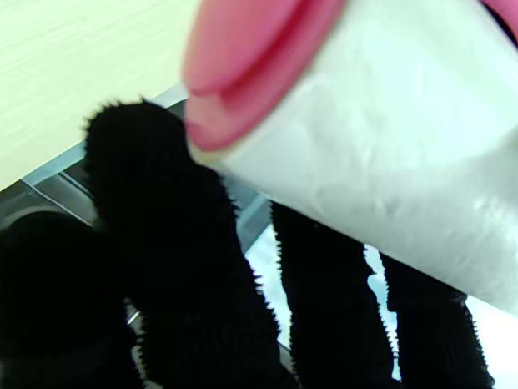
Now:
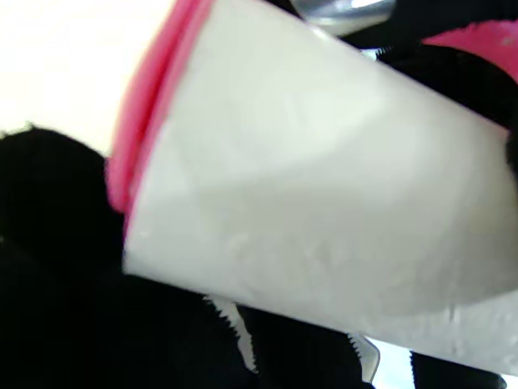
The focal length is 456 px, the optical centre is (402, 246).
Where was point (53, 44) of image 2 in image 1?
out of view
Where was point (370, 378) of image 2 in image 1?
out of view
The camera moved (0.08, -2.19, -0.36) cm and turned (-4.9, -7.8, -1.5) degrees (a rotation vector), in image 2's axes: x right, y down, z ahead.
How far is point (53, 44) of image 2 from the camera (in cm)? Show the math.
Match in image 1: out of view, so can't triangulate
Depth by eye ≈ 24.3 cm
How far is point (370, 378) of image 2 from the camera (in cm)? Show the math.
Match in image 1: out of view, so can't triangulate
Depth by eye ≈ 53.6 cm
